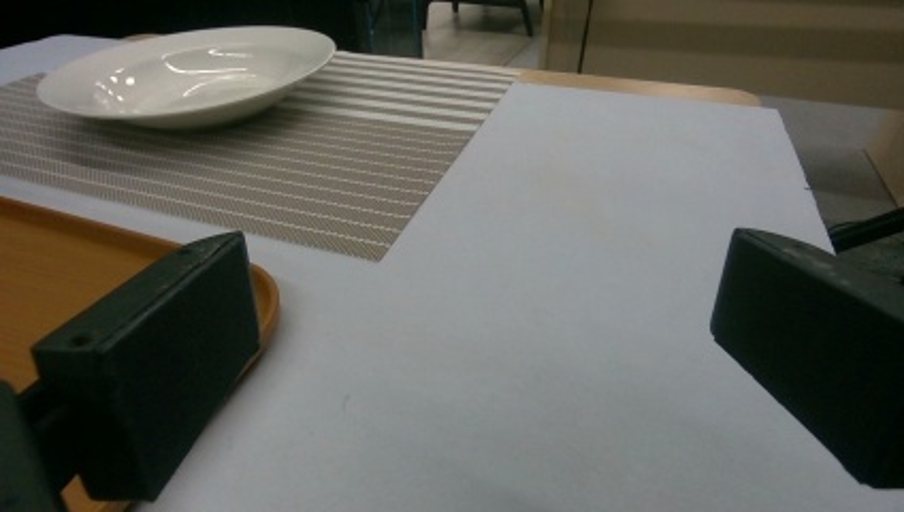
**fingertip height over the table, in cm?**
The tips are 6.7 cm up.

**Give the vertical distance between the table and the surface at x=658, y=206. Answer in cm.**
Its height is 0.0 cm.

